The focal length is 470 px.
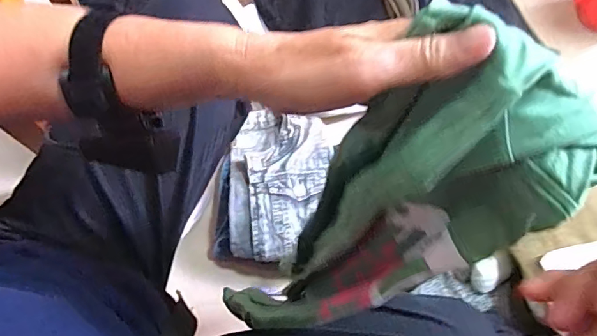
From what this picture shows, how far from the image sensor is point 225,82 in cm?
26.6

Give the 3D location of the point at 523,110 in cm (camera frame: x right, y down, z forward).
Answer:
(10.5, -2.7, 22.9)

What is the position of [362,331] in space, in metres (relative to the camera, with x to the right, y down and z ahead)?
(0.061, 0.159, 0.459)

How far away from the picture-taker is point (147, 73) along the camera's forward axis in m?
0.273

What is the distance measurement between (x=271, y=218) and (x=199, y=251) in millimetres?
143

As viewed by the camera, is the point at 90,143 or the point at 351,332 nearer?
the point at 90,143

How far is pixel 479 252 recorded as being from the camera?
0.910 ft

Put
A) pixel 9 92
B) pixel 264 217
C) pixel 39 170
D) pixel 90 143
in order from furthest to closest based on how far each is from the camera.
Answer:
pixel 264 217 → pixel 39 170 → pixel 90 143 → pixel 9 92

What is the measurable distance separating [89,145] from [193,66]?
0.114 m

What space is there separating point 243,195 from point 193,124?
0.308 meters

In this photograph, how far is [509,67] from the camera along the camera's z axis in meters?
0.220

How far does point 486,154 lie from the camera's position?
0.785 ft

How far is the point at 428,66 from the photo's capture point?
227mm

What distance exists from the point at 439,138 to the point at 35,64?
0.796 feet

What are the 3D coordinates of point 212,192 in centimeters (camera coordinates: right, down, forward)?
(-15.2, 4.3, 80.1)

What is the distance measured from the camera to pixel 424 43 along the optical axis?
0.754 ft

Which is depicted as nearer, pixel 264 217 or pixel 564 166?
pixel 564 166

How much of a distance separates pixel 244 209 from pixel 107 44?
0.498 m

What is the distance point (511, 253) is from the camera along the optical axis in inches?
27.04

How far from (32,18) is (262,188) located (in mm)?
511

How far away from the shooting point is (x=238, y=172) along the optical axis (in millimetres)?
795

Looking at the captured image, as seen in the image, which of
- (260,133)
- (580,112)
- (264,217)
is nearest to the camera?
(580,112)
